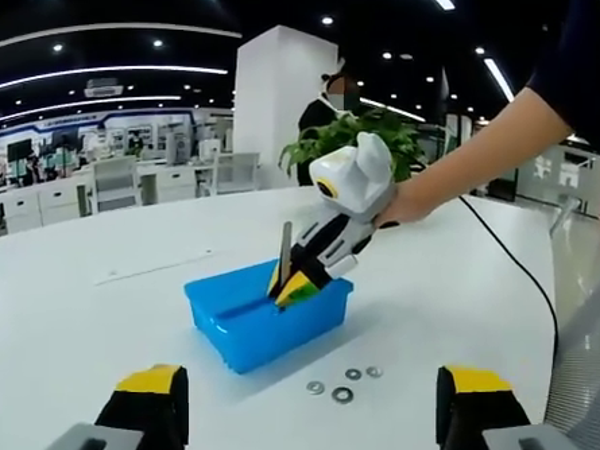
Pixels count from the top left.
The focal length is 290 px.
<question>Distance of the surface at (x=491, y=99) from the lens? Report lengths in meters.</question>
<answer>Its depth is about 4.167 meters.</answer>
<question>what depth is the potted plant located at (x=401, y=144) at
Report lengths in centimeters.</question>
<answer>Somewhere near 73.7 centimeters.</answer>
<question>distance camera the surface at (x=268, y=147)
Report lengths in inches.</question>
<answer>Around 132.3 inches.</answer>
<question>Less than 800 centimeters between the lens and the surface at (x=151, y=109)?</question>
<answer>yes</answer>
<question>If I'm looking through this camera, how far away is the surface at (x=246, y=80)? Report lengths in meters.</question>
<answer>3.556 meters.</answer>
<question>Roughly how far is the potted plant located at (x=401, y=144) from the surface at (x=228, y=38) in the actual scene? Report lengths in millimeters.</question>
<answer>Roughly 4198 millimeters in a straight line.</answer>
